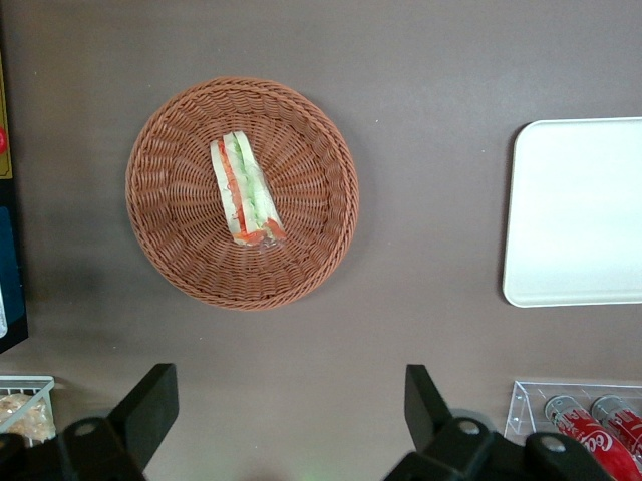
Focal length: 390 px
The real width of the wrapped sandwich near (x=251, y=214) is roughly 5 cm.
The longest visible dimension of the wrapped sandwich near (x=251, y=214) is 15 cm.
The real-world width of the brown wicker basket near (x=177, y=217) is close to 29 cm.
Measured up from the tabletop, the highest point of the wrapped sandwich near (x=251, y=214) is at 13 cm.
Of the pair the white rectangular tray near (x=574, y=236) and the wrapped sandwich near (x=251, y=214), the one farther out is the white rectangular tray.
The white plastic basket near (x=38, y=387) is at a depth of 59 cm.
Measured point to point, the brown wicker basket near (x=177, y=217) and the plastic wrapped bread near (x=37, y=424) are 39 cm apart.
